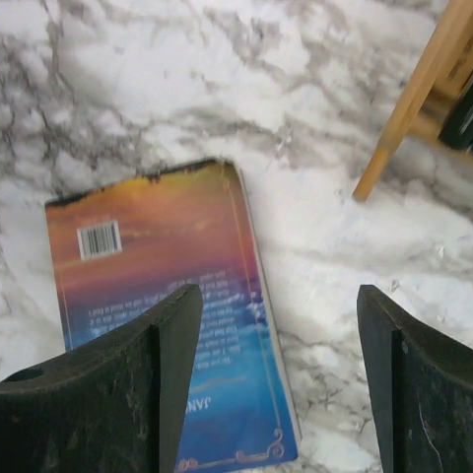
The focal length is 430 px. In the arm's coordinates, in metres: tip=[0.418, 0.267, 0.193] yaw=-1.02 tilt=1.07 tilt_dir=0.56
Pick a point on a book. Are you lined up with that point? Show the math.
Book: pixel (153, 234)
Spot straight below the gripper: (290, 307)
Error right in the image ≈ -0.096 m
Error up in the image ≈ 0.052 m
Image right, in the arm's axes = (cos(yaw), sin(yaw)) = (cos(-1.02), sin(-1.02)) = (0.523, -0.852)
Image up, in the arm's axes = (-sin(yaw), cos(yaw)) = (0.852, 0.523)
Move = error right · image right + error up · image up = -0.096 · (0.523, -0.852) + 0.052 · (0.852, 0.523) = (-0.006, 0.109) m
New position = tip + move = (0.418, 0.267) + (-0.006, 0.109) = (0.412, 0.376) m
Distance to move = √((-0.006)² + 0.109²) = 0.109 m
Lined up (within 0.02 m)? 0.109 ≥ 0.02, so no
